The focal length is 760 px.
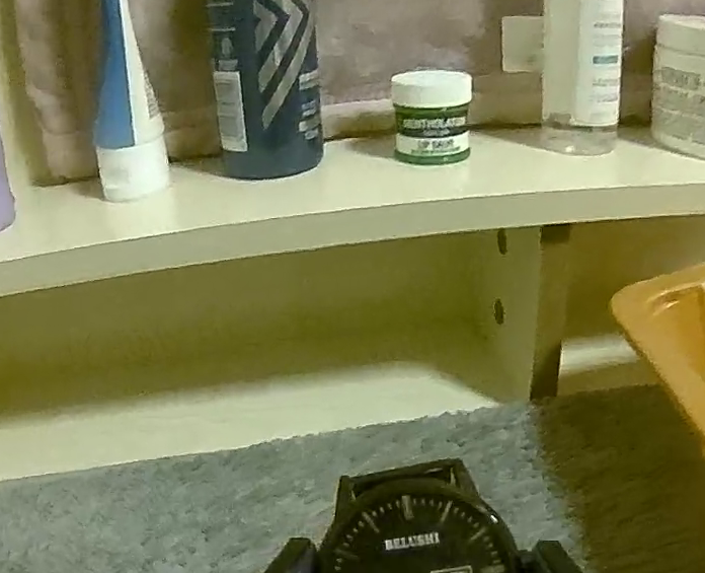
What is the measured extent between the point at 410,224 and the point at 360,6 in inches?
4.16

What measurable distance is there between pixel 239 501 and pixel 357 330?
0.424 feet

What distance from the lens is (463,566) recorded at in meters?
0.133

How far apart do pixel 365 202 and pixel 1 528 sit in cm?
18.0

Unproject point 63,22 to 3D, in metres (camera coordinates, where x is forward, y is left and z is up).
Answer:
(0.278, 0.118, 0.108)

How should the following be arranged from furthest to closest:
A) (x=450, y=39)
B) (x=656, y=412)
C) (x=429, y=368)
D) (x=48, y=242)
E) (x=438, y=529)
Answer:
(x=429, y=368) → (x=450, y=39) → (x=656, y=412) → (x=48, y=242) → (x=438, y=529)

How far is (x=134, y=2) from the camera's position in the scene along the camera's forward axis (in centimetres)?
27.8

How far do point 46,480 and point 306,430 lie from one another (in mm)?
109

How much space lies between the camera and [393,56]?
0.308 metres

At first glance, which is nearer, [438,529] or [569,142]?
[438,529]

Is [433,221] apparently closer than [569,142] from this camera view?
Yes

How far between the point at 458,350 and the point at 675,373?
0.141m

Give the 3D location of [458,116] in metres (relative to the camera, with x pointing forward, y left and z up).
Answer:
(0.280, -0.039, 0.065)

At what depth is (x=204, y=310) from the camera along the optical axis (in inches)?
14.04

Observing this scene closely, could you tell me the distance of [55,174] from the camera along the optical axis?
30.4 centimetres

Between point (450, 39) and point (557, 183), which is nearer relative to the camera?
point (557, 183)

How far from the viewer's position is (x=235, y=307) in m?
0.358

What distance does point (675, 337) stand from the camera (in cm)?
25.8

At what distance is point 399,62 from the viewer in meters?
0.310

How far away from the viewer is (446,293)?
0.368 metres

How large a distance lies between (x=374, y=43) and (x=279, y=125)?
63 mm

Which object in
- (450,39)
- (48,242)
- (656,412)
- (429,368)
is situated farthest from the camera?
(429,368)

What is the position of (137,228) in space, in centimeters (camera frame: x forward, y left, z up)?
(25.2, 7.4, 2.1)
